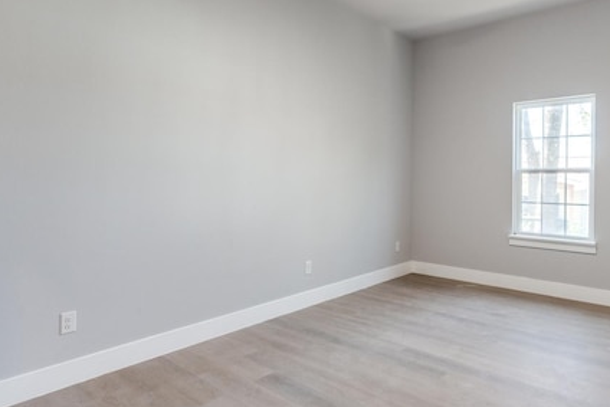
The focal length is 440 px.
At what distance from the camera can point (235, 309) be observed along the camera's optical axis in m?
3.55

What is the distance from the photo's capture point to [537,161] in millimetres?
4471

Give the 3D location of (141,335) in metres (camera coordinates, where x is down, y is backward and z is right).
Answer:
(0.87, -3.00, -1.06)

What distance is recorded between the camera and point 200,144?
10.7 ft

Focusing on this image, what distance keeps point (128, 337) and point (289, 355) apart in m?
1.05

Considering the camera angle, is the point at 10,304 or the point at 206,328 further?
the point at 206,328

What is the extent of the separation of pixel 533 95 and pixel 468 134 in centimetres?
80

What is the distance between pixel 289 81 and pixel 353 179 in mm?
1289

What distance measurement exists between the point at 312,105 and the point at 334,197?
94 centimetres

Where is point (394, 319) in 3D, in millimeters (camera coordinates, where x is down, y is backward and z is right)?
(986, -3711, 774)

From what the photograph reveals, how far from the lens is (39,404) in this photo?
2.48m

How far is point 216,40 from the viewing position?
331cm

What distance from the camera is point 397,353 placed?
3.03m

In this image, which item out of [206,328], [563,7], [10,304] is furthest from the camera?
[563,7]

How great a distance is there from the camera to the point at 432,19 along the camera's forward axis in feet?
15.1

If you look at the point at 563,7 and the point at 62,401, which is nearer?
the point at 62,401

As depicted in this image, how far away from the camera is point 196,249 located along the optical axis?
328cm

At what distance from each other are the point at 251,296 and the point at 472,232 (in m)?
2.71

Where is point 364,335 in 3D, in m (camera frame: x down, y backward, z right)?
(1.01, -3.37, 0.47)

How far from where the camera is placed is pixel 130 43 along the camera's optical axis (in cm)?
286

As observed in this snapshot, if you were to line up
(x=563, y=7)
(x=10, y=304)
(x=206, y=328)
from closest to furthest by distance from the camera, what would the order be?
1. (x=10, y=304)
2. (x=206, y=328)
3. (x=563, y=7)

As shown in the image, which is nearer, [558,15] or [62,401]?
[62,401]

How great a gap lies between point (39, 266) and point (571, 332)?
145 inches
